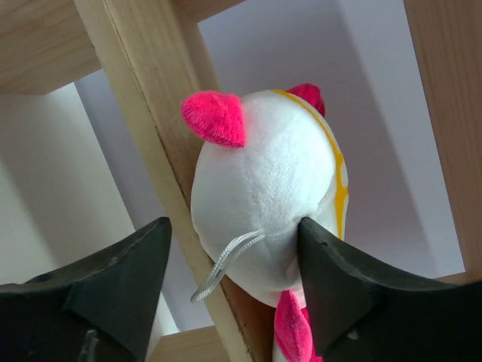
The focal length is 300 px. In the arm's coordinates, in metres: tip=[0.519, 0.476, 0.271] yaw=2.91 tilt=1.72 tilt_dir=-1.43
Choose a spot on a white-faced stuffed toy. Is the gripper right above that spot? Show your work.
White-faced stuffed toy: pixel (272, 170)
Where the gripper would land: (232, 221)
Gap right in the image ≈ -0.021 m (measured in the arm's xy plane; from this camera angle, the point appears right of the landing spot)
Gap up in the image ≈ -0.006 m (measured in the arm's xy plane; from this camera angle, the point appears above the landing spot)
Image right, in the arm's axes = (cos(yaw), sin(yaw)) = (cos(2.91), sin(2.91)) = (-0.973, 0.230)
Image up, in the arm's axes = (-sin(yaw), cos(yaw)) = (-0.230, -0.973)
Move = gap right × image right + gap up × image up = -0.021 × (-0.973, 0.230) + (-0.006) × (-0.230, -0.973) = (0.022, 0.001) m
Goal = tip + move = (0.519, 0.476) + (0.022, 0.001) = (0.541, 0.477) m
Length of the move = √(0.022² + 0.001²) = 0.022 m
Lined up (within 0.02 m)? 0.022 ≥ 0.02, so no
